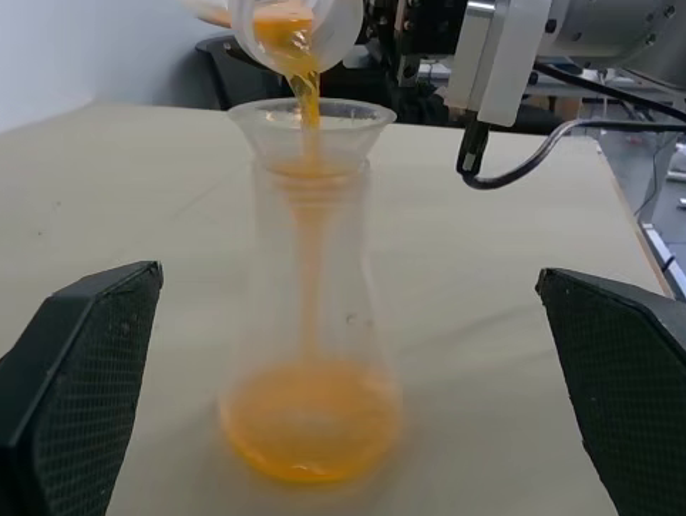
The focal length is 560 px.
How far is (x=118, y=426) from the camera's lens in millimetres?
76

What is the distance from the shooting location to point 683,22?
263mm

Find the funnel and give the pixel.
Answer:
(313,134)

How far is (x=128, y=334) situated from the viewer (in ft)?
0.270

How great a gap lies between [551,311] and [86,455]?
78 mm

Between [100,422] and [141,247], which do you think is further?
[141,247]

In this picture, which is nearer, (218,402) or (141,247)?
(218,402)

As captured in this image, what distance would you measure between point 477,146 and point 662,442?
184 mm

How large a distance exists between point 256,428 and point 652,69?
253mm

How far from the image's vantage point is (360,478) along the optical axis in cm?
23.6

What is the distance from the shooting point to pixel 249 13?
0.658 feet

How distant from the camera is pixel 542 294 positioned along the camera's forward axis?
107 mm

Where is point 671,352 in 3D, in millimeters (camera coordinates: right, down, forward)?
(40, 12, 70)

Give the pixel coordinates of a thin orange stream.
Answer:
[303,64]

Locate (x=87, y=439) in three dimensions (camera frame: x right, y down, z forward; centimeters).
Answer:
(-3.1, 2.2, 6.7)

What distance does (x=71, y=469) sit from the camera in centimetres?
6.3

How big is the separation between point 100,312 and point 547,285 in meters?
0.076

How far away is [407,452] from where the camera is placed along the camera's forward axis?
0.249 m

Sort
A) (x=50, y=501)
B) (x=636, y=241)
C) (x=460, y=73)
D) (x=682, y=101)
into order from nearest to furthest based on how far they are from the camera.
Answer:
1. (x=50, y=501)
2. (x=460, y=73)
3. (x=682, y=101)
4. (x=636, y=241)
